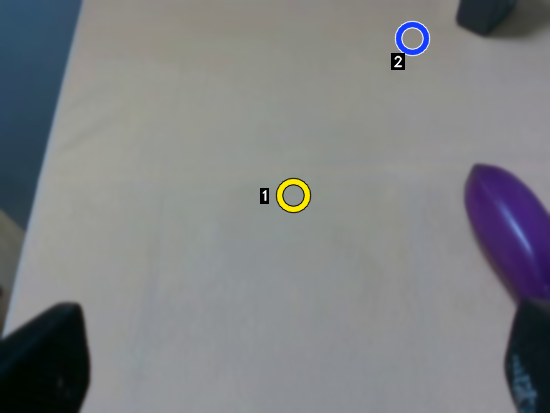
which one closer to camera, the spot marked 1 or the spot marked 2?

The spot marked 1

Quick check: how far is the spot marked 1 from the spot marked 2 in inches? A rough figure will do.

8 inches

